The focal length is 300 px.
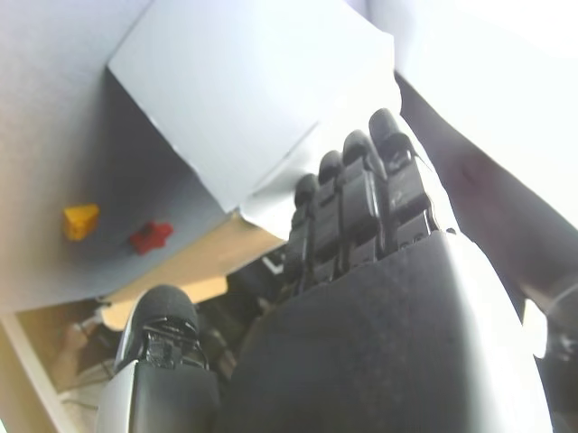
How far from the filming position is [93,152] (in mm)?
284

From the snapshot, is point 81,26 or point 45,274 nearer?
point 81,26

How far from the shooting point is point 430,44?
0.374 m

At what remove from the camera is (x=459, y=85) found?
39.8cm

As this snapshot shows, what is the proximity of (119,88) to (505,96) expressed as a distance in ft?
1.379

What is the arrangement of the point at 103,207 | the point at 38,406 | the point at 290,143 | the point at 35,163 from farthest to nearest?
1. the point at 38,406
2. the point at 103,207
3. the point at 35,163
4. the point at 290,143

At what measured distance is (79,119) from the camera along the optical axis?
0.251 meters

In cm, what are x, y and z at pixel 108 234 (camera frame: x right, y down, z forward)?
(-26.4, 0.5, 39.1)

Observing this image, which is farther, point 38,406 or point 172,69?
point 38,406

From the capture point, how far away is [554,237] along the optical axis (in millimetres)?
446

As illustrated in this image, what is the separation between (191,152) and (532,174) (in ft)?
1.515

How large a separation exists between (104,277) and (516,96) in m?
0.619

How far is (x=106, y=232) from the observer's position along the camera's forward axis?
1.257 ft

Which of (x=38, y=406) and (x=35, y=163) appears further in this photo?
(x=38, y=406)

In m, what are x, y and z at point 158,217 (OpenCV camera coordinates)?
(-0.220, -0.018, 0.435)

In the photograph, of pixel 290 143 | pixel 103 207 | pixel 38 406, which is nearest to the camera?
pixel 290 143

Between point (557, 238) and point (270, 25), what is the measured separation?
19.39 inches

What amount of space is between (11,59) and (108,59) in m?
0.061

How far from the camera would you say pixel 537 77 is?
31.3 cm

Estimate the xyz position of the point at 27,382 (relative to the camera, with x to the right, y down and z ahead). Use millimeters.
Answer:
(-501, 272, 513)

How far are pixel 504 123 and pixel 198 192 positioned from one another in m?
0.442

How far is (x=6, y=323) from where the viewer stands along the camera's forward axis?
0.559 metres

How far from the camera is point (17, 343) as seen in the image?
548 mm
